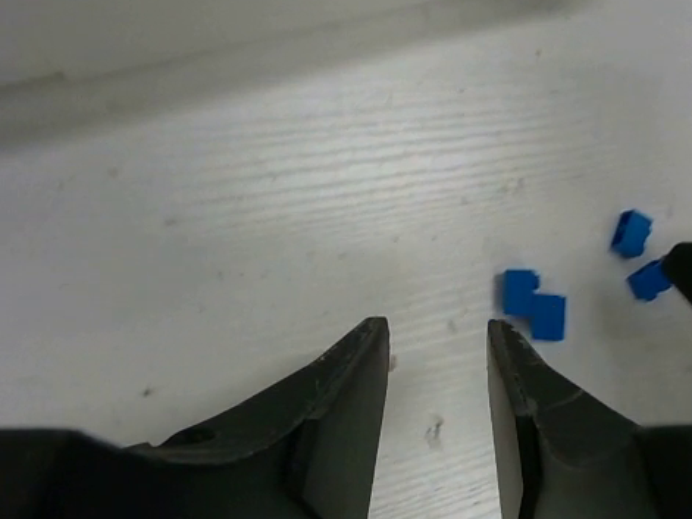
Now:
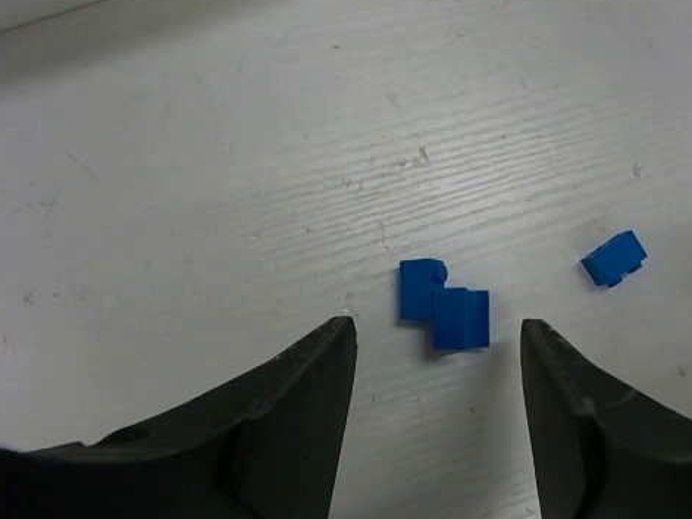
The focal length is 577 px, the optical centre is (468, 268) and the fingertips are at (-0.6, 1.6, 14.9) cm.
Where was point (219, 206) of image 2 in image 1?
[368, 213]
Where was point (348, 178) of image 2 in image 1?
[465, 199]
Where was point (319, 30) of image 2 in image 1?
[448, 75]
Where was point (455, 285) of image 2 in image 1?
[543, 291]
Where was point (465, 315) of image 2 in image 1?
[550, 315]
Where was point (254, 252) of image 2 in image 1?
[393, 253]
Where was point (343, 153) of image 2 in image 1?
[461, 178]
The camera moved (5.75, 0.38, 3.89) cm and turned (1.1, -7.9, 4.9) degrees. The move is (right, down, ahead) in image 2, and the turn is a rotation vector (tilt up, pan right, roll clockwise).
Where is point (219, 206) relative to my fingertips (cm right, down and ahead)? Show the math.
Match in image 1: (368, 213)
Lens distortion: small
Corrected for the turn = (368, 213) rotated by (-1.1, 7.9, -4.9) degrees = (445, 230)
Shift in x = 445 - 219 = 226 px
Pixels from centre = 445 - 468 = -23 px
Depth = (focal length * move right - pixels from centre * move ahead) / shift = (577 * 5.75 - (-23) * 3.89) / 226 = (3317.75 - (-89.47)) / 226 = 3407.22 / 226 = 15.1 cm
Right of the camera = (x - centre x) * depth / focal length = (219 - 468) * 15.1 / 577 = -6.5 cm
Down from the camera = (y - centre y) * depth / focal length = (206 - 268) * 15.1 / 577 = -1.6 cm
Offset = (right, down, depth) - fingertips = (-6.5, -1.6, 15.1) - (-0.6, 1.6, 14.9) = (-5.9, -3.2, 0.2) cm
Between the fingers? no
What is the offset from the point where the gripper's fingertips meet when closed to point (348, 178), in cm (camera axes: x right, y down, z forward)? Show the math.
Match in image 1: (465, 199)
Lens distortion: small
Corrected for the turn = (465, 199) rotated by (-1.1, 7.9, -4.9) degrees = (539, 207)
Shift in x = 539 - 348 = 191 px
Pixels from centre = 539 - 468 = 71 px
Depth = (focal length * move right - pixels from centre * move ahead) / shift = (577 * 5.75 - 71 * 3.89) / 191 = (3317.75 - 276.19) / 191 = 3041.56 / 191 = 15.9 cm
Right of the camera = (x - centre x) * depth / focal length = (348 - 468) * 15.9 / 577 = -3.3 cm
Down from the camera = (y - centre y) * depth / focal length = (178 - 268) * 15.9 / 577 = -2.5 cm
Offset = (right, down, depth) - fingertips = (-3.3, -2.5, 15.9) - (-0.6, 1.6, 14.9) = (-2.7, -4.1, 1.0) cm
Between the fingers? no
